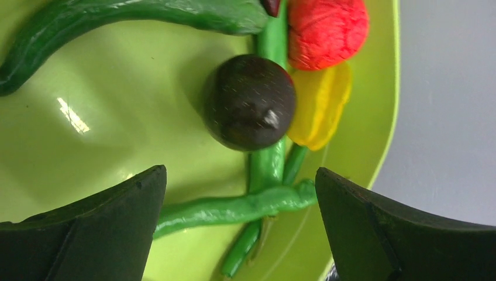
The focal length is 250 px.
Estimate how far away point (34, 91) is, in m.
0.121
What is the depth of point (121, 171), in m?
0.158
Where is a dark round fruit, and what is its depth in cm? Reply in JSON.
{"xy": [251, 102], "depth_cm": 14.7}
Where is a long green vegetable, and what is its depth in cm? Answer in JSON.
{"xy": [117, 18], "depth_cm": 12.5}
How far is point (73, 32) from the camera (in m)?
0.115
